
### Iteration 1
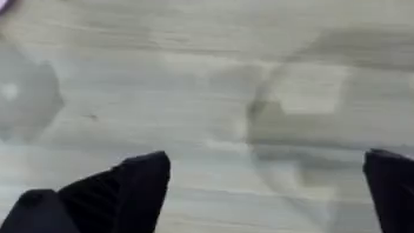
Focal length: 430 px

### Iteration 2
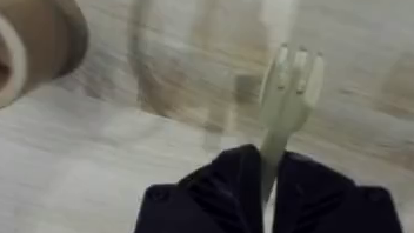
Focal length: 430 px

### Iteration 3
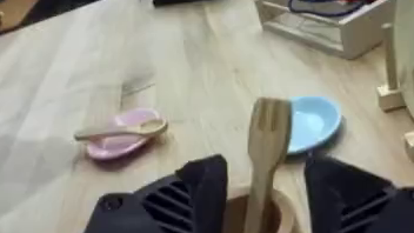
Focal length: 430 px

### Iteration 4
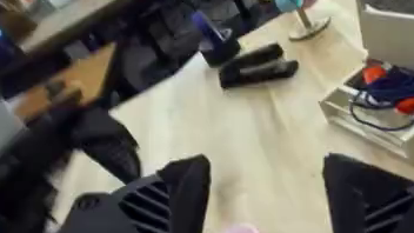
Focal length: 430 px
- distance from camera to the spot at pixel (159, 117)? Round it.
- 1.00 m
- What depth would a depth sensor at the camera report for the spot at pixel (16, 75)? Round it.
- 2.44 m
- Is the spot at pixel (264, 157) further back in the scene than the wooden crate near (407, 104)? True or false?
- True
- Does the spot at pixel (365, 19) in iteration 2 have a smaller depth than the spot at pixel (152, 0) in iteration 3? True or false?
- True
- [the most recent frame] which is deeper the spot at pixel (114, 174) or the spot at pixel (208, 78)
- The spot at pixel (208, 78)
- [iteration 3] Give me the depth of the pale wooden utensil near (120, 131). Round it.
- 0.45 m
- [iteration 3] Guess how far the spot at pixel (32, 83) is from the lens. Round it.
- 0.73 m
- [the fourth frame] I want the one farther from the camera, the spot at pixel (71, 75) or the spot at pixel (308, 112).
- The spot at pixel (71, 75)
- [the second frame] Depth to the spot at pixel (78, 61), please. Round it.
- 0.28 m
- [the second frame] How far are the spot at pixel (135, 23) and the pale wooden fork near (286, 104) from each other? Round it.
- 0.12 m
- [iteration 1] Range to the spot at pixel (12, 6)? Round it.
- 0.49 m
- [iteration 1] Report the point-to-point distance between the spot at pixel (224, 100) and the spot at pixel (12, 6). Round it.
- 0.25 m
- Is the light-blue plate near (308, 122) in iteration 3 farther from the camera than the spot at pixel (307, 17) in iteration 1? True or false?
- False
